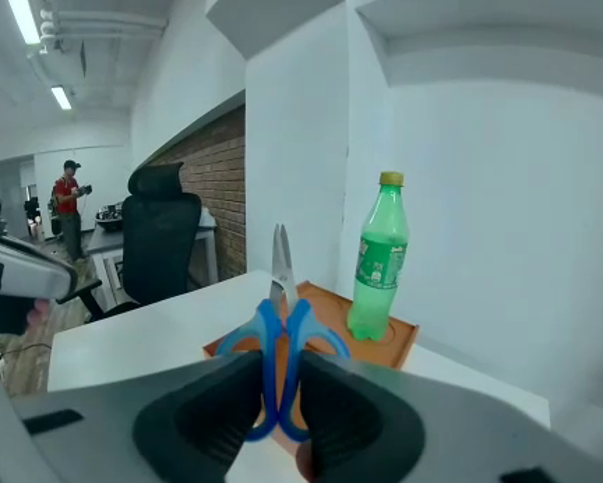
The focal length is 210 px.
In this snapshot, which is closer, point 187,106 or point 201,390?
point 201,390

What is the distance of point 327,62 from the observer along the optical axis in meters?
0.396

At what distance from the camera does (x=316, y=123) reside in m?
0.453

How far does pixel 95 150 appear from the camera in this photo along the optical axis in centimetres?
298.7

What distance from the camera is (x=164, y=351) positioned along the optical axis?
30.6cm

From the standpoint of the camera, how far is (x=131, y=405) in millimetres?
39

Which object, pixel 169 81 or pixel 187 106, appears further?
pixel 169 81

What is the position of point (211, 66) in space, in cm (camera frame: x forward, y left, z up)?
(84.5, 43.7, 90.6)

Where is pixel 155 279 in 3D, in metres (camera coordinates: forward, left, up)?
(0.832, 0.674, -0.175)

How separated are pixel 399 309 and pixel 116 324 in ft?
2.403

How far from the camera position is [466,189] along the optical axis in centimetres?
42.0

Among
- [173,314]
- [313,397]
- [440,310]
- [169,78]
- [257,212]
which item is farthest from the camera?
[169,78]

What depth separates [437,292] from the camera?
50.1cm

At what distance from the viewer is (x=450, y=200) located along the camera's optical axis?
1.480 ft

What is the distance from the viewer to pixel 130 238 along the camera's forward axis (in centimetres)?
83.1

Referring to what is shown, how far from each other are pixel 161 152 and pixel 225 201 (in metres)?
1.655

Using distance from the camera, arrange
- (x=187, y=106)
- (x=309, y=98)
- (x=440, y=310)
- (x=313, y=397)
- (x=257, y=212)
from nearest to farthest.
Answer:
(x=313, y=397), (x=309, y=98), (x=440, y=310), (x=257, y=212), (x=187, y=106)

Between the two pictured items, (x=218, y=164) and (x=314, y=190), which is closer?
(x=314, y=190)

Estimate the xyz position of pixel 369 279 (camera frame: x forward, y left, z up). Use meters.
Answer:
(0.264, -0.088, -0.049)

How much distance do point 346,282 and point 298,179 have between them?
0.285 metres

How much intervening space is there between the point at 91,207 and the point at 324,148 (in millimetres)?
5229

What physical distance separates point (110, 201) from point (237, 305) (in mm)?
4992

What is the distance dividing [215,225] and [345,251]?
3.556 ft
